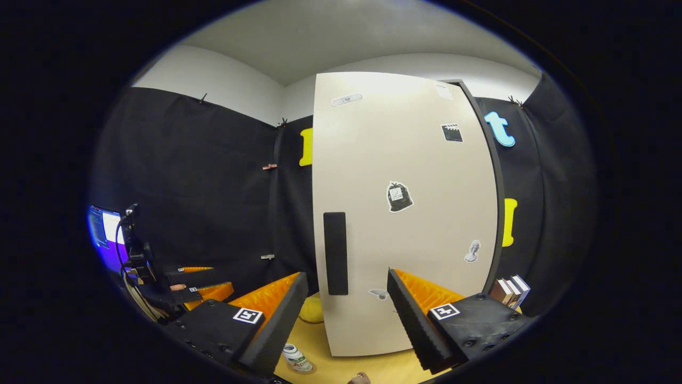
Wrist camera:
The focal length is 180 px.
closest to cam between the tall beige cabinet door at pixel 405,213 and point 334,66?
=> The tall beige cabinet door at pixel 405,213.
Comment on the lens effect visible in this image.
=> Strong fisheye distortion with dark, rounded edges
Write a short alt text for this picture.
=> A robot gripper reaches toward a sticker-covered pale door surrounded by black curtains.
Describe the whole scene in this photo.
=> A fisheye view shows a robot gripper with black and orange jaws facing a pale door or panel with a black handle and several stickers on it. Black cloth hangs on the walls around it, decorated with yellow and light blue letter shapes. A few items sit on the wooden surface below, including a small container and some books on the right, and a lit screen is visible at the left.
